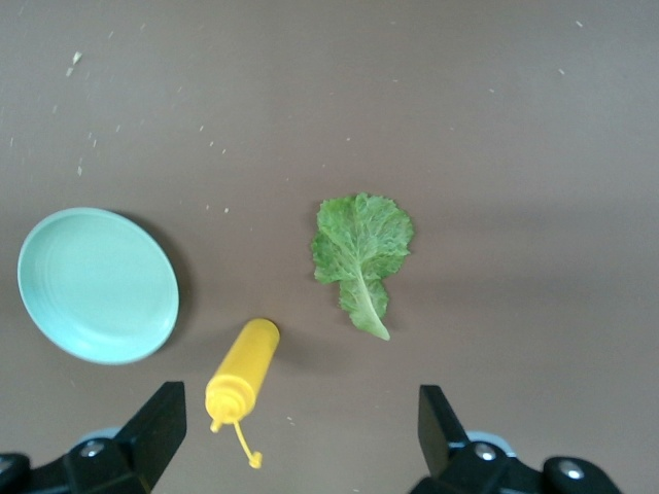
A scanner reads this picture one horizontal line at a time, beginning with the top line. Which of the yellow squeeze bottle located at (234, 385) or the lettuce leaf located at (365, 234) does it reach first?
the lettuce leaf

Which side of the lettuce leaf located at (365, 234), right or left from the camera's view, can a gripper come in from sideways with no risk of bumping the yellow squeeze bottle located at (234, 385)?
right

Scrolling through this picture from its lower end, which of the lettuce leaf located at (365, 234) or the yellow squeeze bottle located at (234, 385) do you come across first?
the yellow squeeze bottle

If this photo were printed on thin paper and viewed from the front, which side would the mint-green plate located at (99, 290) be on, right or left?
left

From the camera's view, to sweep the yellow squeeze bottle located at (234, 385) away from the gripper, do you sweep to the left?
yes

